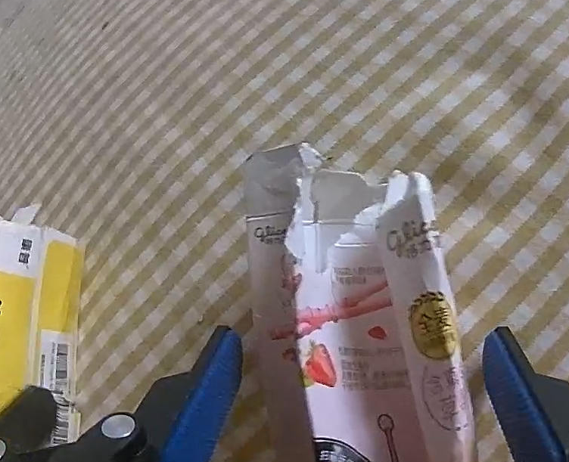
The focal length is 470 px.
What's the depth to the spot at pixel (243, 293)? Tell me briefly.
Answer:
Around 147 mm.
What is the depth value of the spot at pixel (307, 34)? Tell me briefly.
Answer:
About 165 mm from the camera.
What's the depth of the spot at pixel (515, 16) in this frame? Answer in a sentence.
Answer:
I'd estimate 136 mm.
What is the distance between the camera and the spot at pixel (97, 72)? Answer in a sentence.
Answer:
The camera is 205 mm from the spot at pixel (97, 72).
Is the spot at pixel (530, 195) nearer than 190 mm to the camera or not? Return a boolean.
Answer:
true
